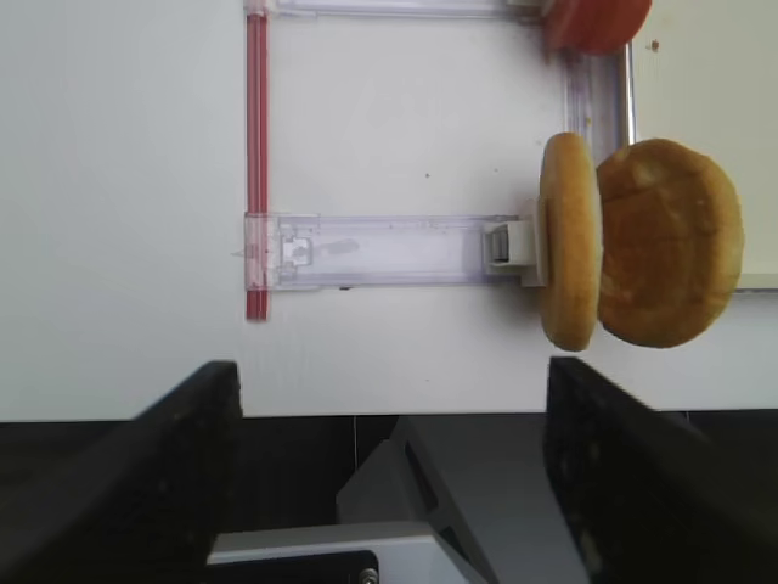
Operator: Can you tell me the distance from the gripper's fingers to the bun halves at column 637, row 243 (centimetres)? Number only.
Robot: 17.3
